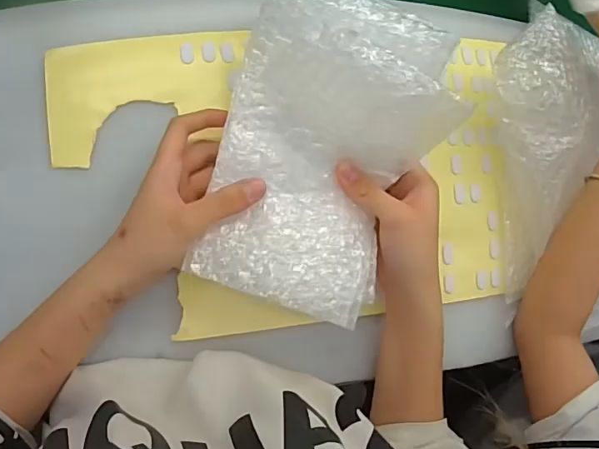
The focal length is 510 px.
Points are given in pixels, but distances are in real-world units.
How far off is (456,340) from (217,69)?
12.09 inches

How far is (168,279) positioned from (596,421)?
1.187ft

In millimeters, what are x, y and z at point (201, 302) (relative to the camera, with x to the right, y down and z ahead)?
(-72, 57, 368)

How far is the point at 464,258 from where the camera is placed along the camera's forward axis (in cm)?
43.5

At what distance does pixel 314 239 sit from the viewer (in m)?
0.323

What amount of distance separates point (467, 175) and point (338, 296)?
0.199 m

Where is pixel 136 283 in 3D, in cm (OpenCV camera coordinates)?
(-10.2, 3.6, 30.9)

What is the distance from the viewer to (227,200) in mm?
314

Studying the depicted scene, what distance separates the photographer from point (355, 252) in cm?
32.9

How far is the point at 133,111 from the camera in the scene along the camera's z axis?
1.212 feet

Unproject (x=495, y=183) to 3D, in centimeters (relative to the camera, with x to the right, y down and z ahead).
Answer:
(18.0, -4.0, 44.4)

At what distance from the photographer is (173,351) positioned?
36.3cm

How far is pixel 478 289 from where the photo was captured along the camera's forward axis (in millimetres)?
439

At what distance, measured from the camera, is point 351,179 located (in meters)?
0.349

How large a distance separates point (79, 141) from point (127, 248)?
0.107 m

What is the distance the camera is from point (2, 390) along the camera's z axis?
281mm

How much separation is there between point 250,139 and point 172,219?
0.239ft
